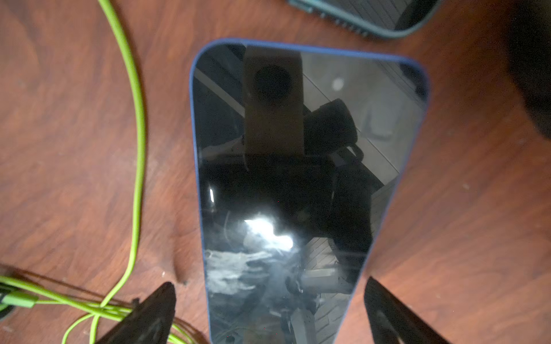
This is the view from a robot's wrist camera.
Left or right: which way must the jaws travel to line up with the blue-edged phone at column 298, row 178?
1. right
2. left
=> 1. right
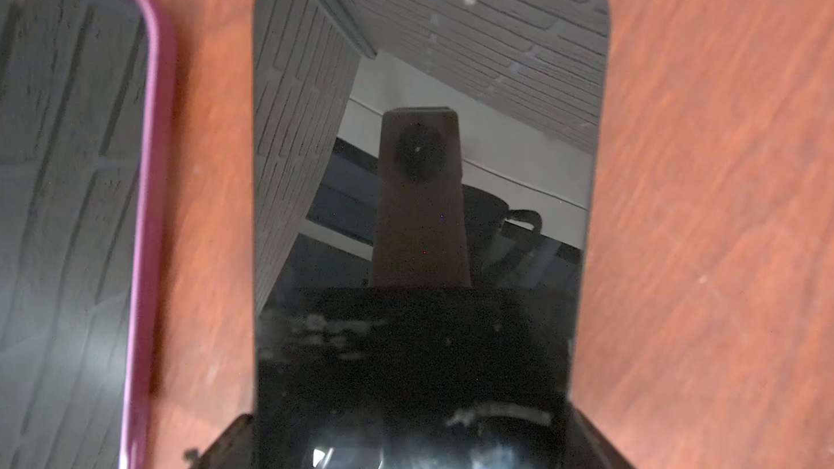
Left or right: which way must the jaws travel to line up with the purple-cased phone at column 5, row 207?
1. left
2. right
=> 1. left
